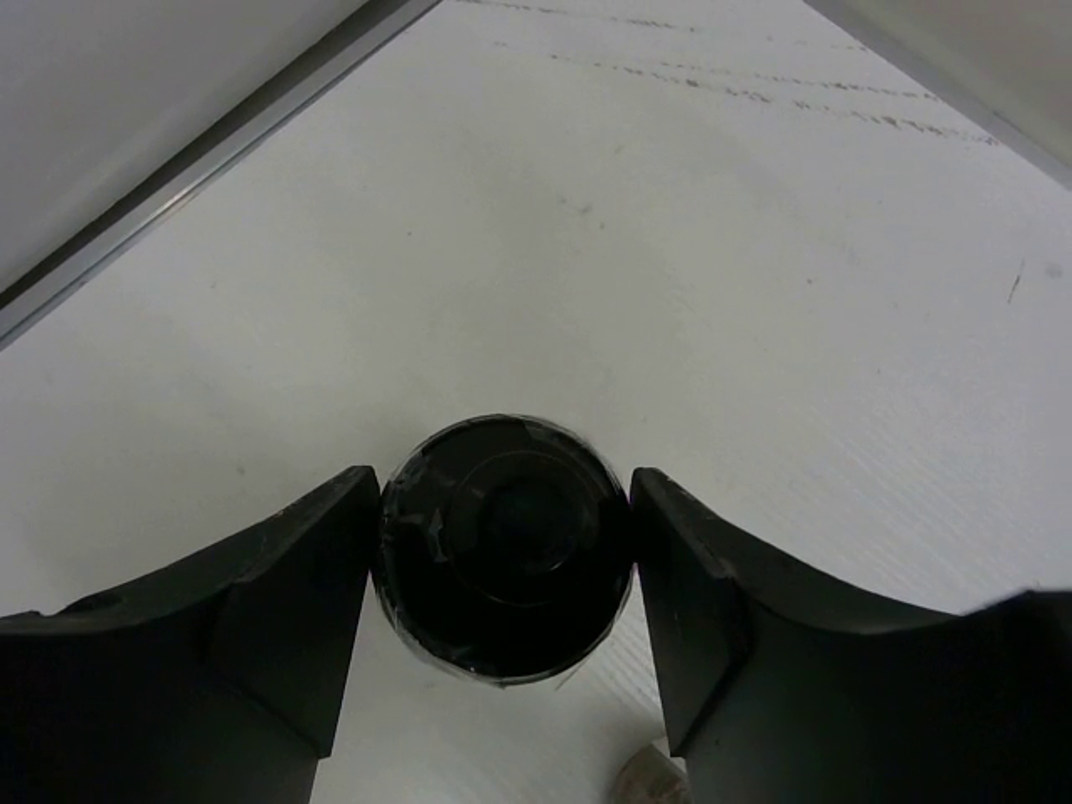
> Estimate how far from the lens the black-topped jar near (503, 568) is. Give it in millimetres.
It's 125 millimetres away.
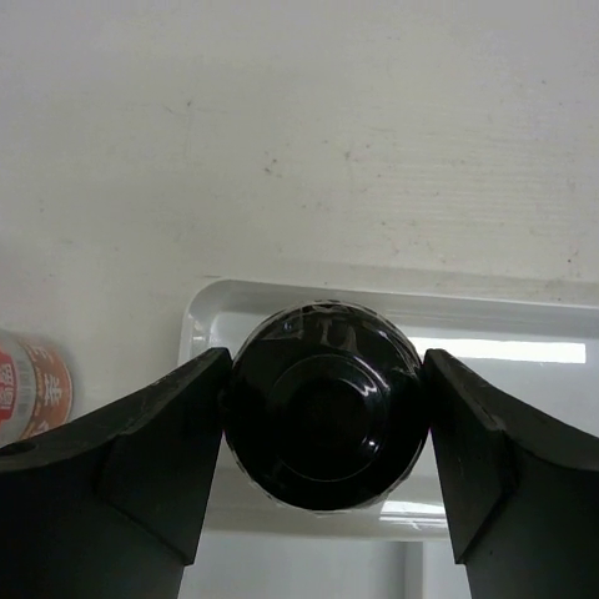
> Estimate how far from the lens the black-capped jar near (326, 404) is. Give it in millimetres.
It's 120 millimetres away.
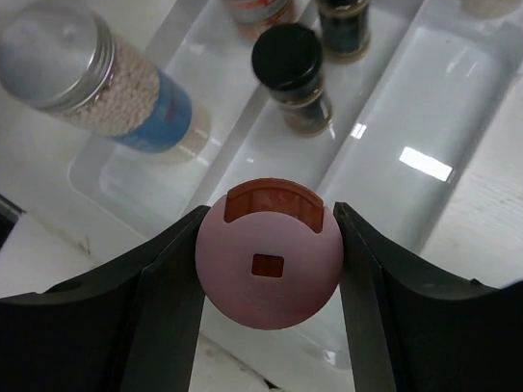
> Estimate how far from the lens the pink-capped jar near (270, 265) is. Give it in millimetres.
It's 109 millimetres away.
